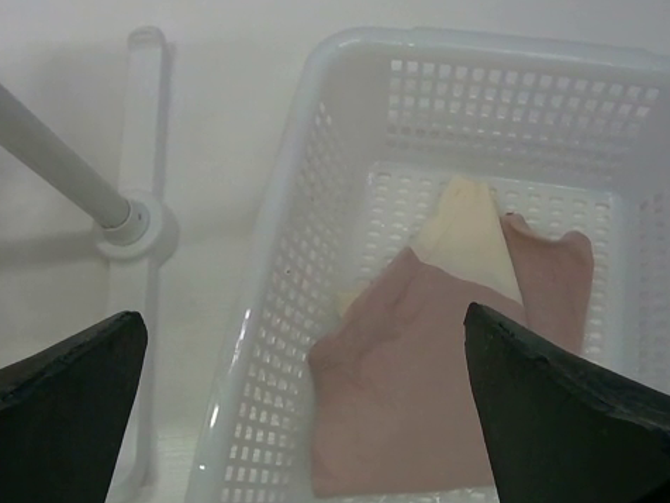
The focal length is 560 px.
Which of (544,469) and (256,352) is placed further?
(256,352)

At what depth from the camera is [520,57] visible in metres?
0.34

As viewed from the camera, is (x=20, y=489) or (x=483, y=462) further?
(x=483, y=462)

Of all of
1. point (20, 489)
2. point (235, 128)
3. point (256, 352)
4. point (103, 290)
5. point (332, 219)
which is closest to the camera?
point (20, 489)

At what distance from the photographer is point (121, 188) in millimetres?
424

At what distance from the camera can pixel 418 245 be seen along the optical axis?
0.38m

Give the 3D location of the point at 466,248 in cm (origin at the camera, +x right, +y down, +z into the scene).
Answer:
(8.8, -0.2, 37.7)

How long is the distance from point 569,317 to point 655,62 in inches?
6.37

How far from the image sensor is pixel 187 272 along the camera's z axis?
410 mm

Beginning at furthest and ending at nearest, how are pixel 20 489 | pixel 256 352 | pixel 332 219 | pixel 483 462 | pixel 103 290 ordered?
1. pixel 103 290
2. pixel 332 219
3. pixel 483 462
4. pixel 256 352
5. pixel 20 489

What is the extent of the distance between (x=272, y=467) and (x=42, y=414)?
9.58 inches

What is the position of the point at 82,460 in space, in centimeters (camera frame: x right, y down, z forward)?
(-5.1, 4.2, 11.0)

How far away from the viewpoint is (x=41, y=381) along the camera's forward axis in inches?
3.74

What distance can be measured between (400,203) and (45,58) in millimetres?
350

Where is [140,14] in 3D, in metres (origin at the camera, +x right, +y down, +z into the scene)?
(-0.179, -0.218, 0.504)

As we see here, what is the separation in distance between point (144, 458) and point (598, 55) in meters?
0.38

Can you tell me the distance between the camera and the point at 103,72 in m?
0.48

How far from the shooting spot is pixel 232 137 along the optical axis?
44.9cm

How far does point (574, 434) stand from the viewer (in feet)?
0.28

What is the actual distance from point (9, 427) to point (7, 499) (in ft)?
0.04

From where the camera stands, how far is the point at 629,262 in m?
0.38

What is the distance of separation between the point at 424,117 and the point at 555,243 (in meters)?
0.12

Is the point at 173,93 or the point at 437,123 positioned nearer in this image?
the point at 437,123
